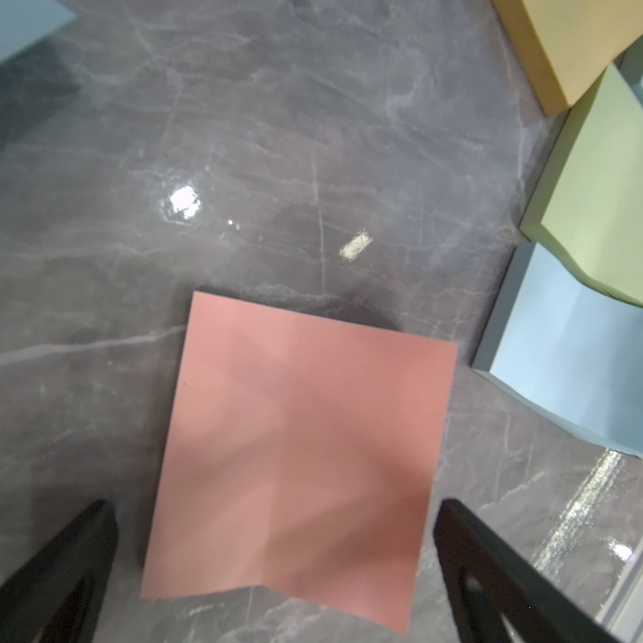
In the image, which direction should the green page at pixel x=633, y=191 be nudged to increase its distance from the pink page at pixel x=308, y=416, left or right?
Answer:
Right
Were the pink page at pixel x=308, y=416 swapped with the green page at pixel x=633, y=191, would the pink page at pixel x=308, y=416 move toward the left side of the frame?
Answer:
No
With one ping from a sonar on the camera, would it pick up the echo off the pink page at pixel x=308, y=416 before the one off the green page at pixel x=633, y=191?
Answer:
Yes
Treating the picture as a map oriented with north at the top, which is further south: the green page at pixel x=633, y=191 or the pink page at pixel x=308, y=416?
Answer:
The pink page
